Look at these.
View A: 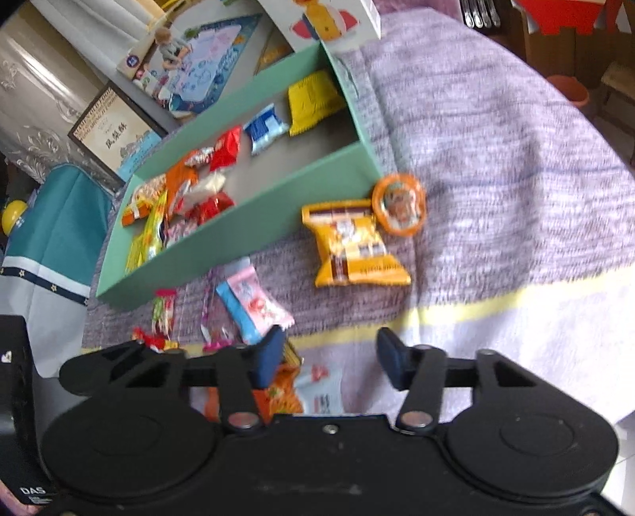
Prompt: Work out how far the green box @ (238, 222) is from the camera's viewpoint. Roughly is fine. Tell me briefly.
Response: The depth of the green box @ (238, 222) is 24 cm.

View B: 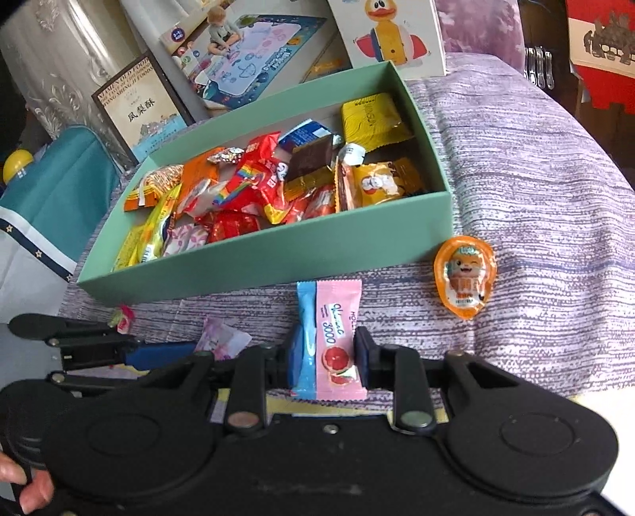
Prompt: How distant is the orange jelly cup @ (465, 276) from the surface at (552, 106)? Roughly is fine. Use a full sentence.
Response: The distance separating the surface at (552, 106) and the orange jelly cup @ (465, 276) is roughly 28 cm.

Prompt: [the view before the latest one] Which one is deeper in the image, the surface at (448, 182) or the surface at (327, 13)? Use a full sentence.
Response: Given the surface at (327, 13) and the surface at (448, 182), the farther one from the lens is the surface at (327, 13).

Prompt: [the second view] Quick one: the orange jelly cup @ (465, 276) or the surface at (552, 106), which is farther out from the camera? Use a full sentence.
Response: Of the surface at (552, 106) and the orange jelly cup @ (465, 276), the one farther from the camera is the surface at (552, 106).

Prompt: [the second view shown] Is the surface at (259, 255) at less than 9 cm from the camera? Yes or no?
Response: No.

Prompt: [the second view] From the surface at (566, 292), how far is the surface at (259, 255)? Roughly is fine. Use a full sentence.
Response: The distance of the surface at (566, 292) from the surface at (259, 255) is about 20 cm.

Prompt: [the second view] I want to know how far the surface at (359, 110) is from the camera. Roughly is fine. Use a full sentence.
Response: The camera sees the surface at (359, 110) at a depth of 28 cm.

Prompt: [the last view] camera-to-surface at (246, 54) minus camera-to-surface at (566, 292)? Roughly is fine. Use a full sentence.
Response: The front-to-back separation from the surface at (566, 292) back to the surface at (246, 54) is 27 cm.

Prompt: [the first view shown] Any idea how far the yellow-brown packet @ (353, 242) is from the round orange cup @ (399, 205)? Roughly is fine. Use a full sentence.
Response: The Euclidean distance from the yellow-brown packet @ (353, 242) to the round orange cup @ (399, 205) measures 4 cm.

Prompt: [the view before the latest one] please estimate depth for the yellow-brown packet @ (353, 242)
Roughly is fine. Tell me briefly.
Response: The yellow-brown packet @ (353, 242) is at a depth of 20 cm.

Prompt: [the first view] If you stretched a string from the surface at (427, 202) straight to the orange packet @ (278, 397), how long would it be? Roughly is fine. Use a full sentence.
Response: The distance from the surface at (427, 202) to the orange packet @ (278, 397) is 17 cm.

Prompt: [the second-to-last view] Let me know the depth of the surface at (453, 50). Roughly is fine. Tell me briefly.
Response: The depth of the surface at (453, 50) is 27 cm.

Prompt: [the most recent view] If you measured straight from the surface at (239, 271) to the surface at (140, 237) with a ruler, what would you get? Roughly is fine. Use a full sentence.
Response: The surface at (239, 271) and the surface at (140, 237) are 16 cm apart.

